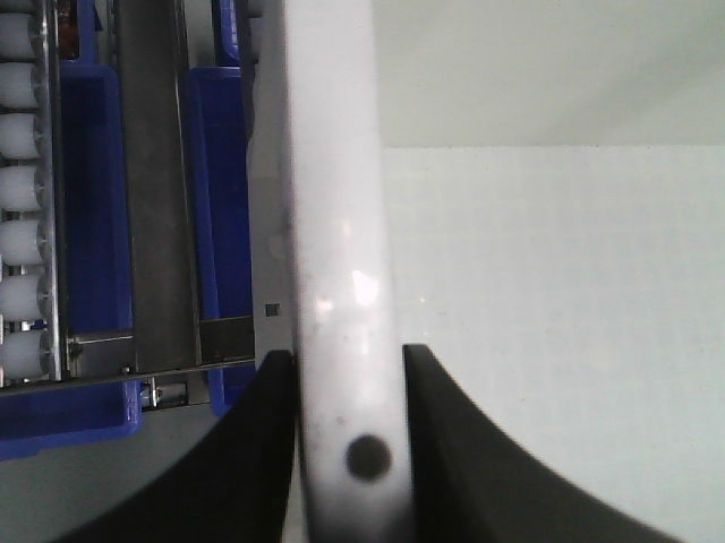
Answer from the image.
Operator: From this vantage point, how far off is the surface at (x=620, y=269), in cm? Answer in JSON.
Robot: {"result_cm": 33.5}
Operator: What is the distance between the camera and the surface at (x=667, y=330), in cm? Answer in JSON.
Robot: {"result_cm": 34.3}
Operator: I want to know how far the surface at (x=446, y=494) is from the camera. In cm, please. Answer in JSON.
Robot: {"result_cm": 7.1}
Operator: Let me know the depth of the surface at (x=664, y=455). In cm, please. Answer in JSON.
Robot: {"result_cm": 32.7}
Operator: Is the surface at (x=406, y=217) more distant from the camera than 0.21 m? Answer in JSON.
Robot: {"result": true}
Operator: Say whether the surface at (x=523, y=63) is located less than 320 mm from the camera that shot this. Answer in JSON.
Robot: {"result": true}
